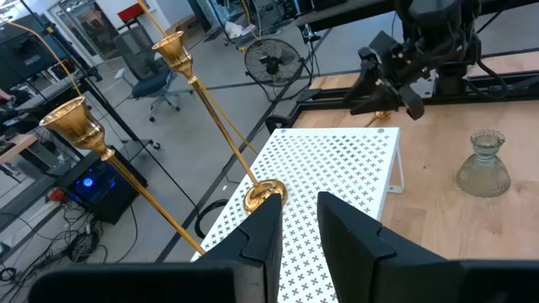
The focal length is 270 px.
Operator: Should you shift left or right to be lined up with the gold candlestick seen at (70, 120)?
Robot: left
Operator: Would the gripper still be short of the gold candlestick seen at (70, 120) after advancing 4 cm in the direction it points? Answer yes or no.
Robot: yes
